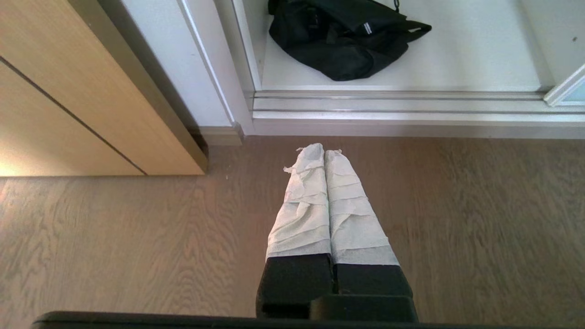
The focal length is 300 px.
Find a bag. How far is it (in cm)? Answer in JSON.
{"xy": [342, 36], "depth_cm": 72.2}
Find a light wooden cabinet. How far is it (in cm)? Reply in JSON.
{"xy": [68, 91], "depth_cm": 44.1}
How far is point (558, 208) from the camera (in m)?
0.687
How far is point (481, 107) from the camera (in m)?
0.731
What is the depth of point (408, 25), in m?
0.787
